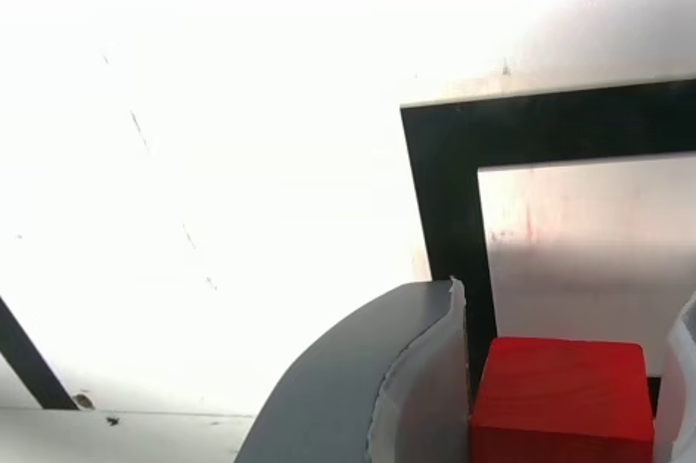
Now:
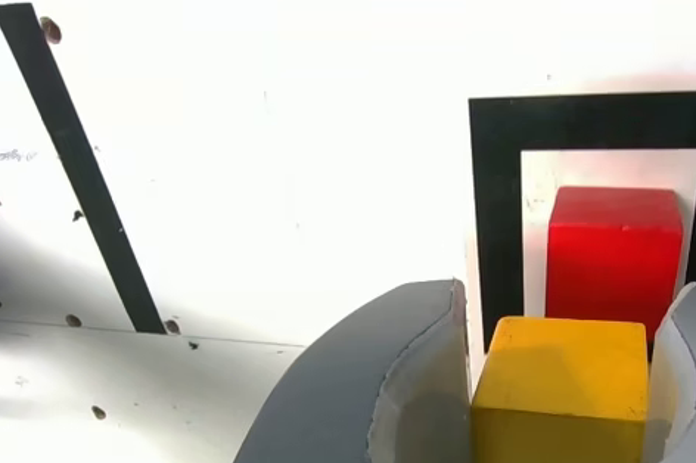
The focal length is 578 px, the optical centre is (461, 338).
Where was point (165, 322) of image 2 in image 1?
[74, 396]
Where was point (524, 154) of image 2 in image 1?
[482, 173]
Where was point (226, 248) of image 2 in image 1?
[127, 311]
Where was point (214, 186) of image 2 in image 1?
[96, 239]
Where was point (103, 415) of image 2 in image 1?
out of view
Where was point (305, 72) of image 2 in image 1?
[182, 88]
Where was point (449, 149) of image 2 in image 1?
[383, 174]
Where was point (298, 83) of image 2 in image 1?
[175, 102]
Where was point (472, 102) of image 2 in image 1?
[406, 112]
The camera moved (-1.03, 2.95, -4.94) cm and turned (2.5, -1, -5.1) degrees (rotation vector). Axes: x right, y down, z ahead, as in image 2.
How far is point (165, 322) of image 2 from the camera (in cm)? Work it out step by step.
Match in image 1: (74, 396)
Lens distortion: small
Corrected for the turn = (74, 396) rotated by (-2.5, 1, 5.1) degrees = (82, 387)
Shift in x = 82 - 165 = -83 px
Pixels from centre = 82 - 461 = -379 px
Depth = (focal length × move right - pixels from centre × move ahead) / shift = (578 × (-1.03) - (-379) × (-4.94)) / (-83) = (-595.34 - 1872.26) / (-83) = -2467.6 / (-83) = 29.7 cm
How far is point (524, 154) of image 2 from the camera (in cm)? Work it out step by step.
Match in image 1: (482, 173)
Lens distortion: small
Corrected for the turn = (482, 173) rotated by (-2.5, 1, 5.1) degrees = (505, 203)
Shift in y = 203 - 154 = 49 px
Pixels from centre = 203 - 338 = -135 px
Depth = (focal length × move down - pixels from centre × move ahead) / shift = (578 × 2.95 - (-135) × (-4.94)) / 49 = (1705.1 - 666.9) / 49 = 1038.2 / 49 = 21.2 cm
